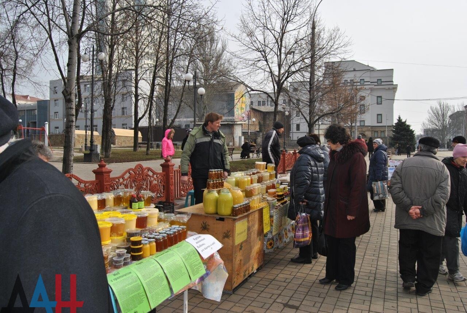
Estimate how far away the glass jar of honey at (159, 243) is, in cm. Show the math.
Edges: (158, 235), (160, 251)
Real span ≈ 13.9 cm
Span in the image = √((160 - 158)² + (251 - 235)²) = 16 px
Focal length ≈ 350 px
Depth = focal length · real span / span in the image = 350 · 13.9 / 16 = 304.1 cm
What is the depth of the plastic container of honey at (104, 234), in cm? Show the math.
Edges: (103, 221), (107, 244)
Real span ≈ 19.1 cm
Span in the image = √((107 - 103)² + (244 - 221)²) = 23 px
Depth = focal length · real span / span in the image = 350 · 19.1 / 23 = 290.7 cm
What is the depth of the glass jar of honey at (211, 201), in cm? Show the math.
Edges: (211, 189), (209, 214)
Real span ≈ 30.8 cm
Span in the image = √((211 - 209)² + (214 - 189)²) = 25 px
Depth = focal length · real span / span in the image = 350 · 30.8 / 25 = 431.2 cm
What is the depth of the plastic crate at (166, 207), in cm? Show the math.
Edges: (155, 206), (174, 207)
Real span ≈ 35.4 cm
Span in the image = √((174 - 155)² + (207 - 206)²) = 19 px
Depth = focal length · real span / span in the image = 350 · 35.4 / 19 = 652.1 cm
